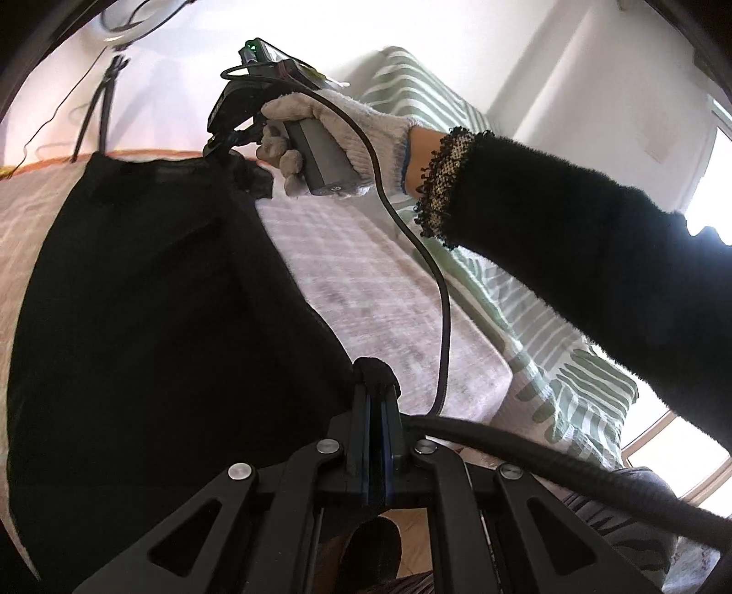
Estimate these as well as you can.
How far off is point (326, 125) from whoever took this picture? 17.7 cm
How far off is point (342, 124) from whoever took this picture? 17.2 cm
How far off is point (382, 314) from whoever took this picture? 27.1 cm
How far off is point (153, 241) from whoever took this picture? 19.0 cm
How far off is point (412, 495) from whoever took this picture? 6.4 cm
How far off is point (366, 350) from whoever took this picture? 22.6 cm
